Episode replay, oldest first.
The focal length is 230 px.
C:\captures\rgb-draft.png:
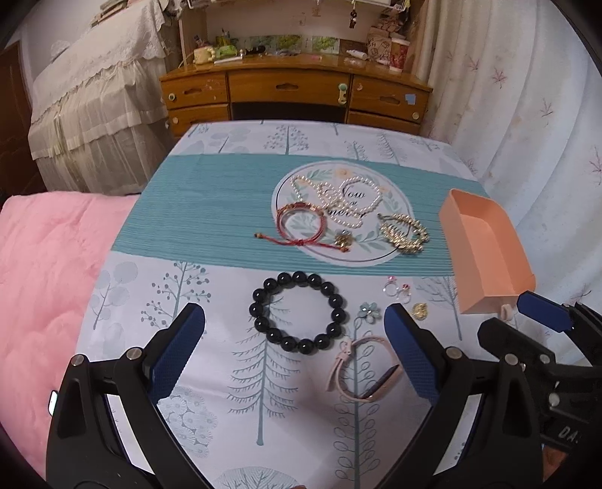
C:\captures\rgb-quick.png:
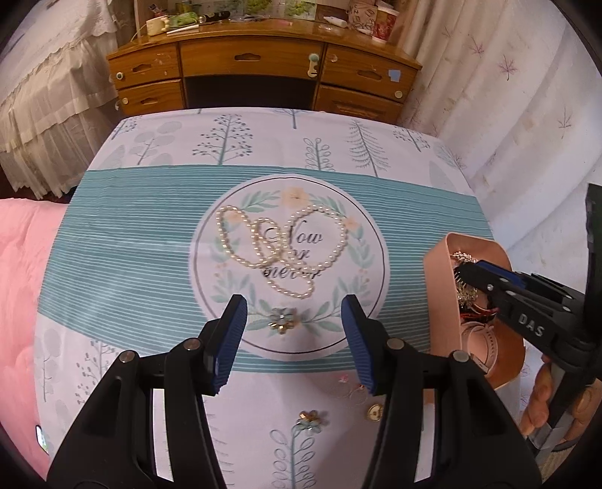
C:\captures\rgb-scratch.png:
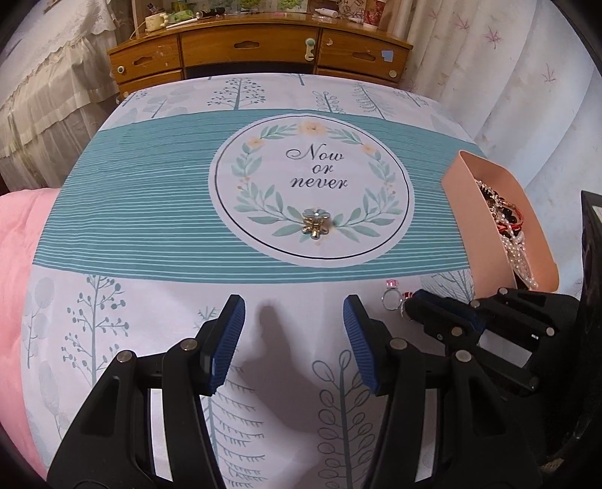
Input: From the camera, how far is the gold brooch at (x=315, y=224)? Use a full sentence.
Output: The camera is separated from the gold brooch at (x=315, y=224) by 182 mm.
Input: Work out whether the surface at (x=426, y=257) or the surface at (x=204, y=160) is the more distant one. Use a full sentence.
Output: Of the surface at (x=426, y=257) and the surface at (x=204, y=160), the one with the larger depth is the surface at (x=204, y=160).
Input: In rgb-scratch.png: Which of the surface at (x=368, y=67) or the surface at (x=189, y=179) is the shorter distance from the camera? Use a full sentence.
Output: Of the two, the surface at (x=368, y=67) and the surface at (x=189, y=179), the one nearest the camera is the surface at (x=189, y=179).
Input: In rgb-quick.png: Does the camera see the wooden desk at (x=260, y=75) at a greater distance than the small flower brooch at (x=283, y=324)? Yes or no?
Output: yes
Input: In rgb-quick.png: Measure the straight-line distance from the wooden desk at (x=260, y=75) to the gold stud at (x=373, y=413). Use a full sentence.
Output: The segment joining the wooden desk at (x=260, y=75) and the gold stud at (x=373, y=413) has a length of 913 mm.
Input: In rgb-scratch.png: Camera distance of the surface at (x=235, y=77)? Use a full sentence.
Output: In camera coordinates, the surface at (x=235, y=77) has a depth of 334 mm.
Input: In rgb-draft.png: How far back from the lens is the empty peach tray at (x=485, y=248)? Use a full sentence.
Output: The depth at the empty peach tray at (x=485, y=248) is 274 mm.
